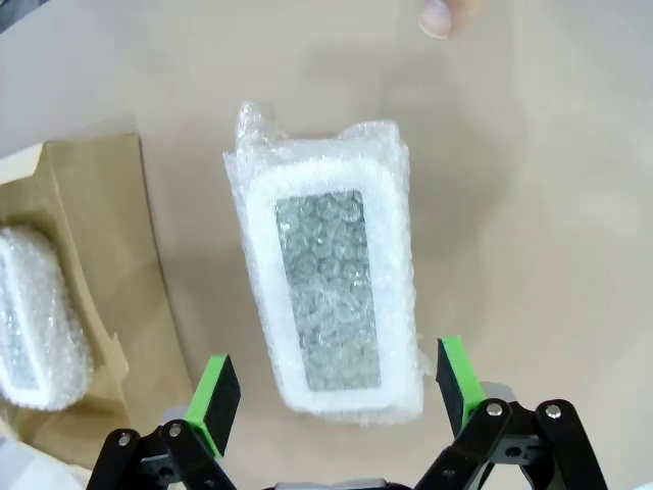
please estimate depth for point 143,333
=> 21.2 cm or so.
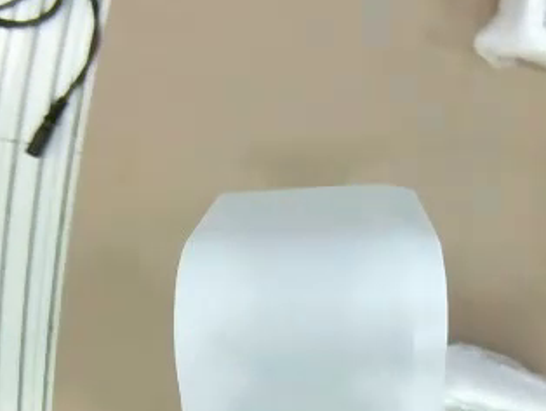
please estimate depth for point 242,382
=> 11.0 cm or so.
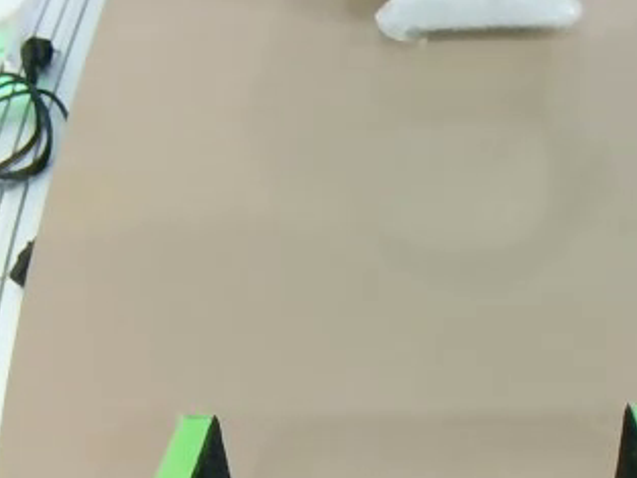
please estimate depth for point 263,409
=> 47.6 cm or so.
